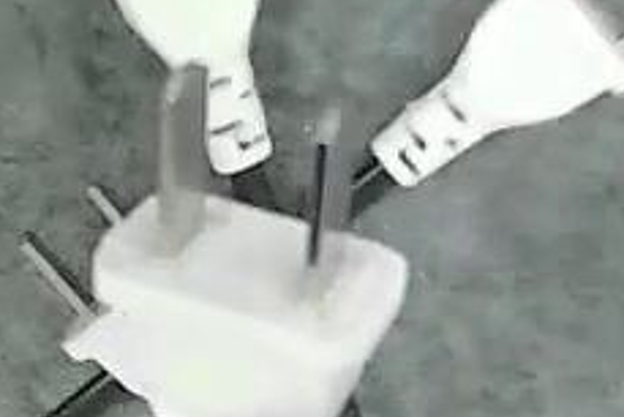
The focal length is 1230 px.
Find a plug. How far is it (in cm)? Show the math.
Pixel: (543, 55)
Endpoints: (485, 11), (596, 99)
Size in pixels = sqrt((596 - 485)^2 + (99 - 11)^2) = 142 px
Actual size ≈ 2.1 cm
Depth = focal length * actual size / size in pixels = 1230 * 2.1 / 142 = 18.2 cm
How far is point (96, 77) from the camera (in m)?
0.185
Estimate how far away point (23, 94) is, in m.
0.185
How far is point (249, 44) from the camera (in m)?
0.183
